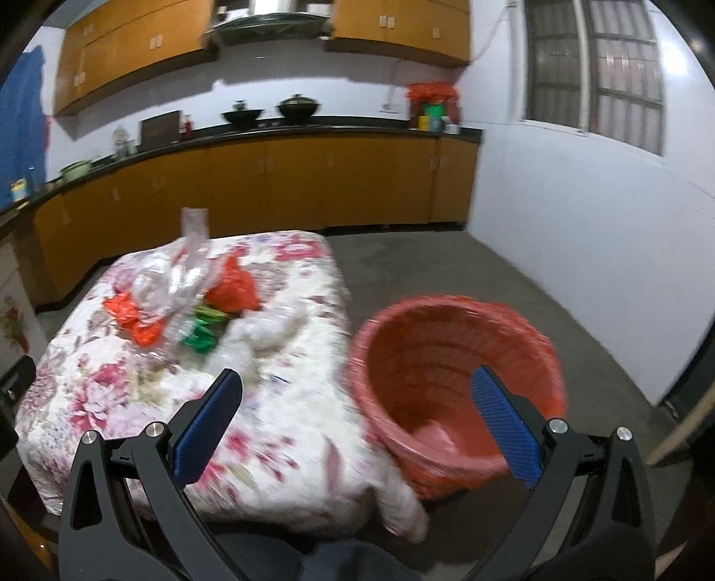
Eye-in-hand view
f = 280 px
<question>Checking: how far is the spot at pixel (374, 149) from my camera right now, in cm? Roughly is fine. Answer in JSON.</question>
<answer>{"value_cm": 165}</answer>
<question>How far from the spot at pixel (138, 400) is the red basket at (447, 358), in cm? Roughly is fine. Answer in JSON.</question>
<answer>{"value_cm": 48}</answer>
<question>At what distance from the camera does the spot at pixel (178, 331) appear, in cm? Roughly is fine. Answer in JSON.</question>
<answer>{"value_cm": 27}</answer>
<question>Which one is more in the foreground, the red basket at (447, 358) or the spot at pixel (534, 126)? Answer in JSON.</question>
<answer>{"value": "red basket at (447, 358)"}</answer>
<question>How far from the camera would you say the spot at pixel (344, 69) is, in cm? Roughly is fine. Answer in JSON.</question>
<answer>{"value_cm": 172}</answer>
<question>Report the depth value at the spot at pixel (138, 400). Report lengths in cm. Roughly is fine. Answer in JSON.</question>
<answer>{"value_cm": 23}</answer>
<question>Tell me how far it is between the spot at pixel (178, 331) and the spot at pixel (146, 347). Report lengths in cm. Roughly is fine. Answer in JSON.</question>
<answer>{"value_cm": 6}</answer>
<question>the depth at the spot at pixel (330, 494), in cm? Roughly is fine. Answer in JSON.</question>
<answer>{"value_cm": 19}</answer>
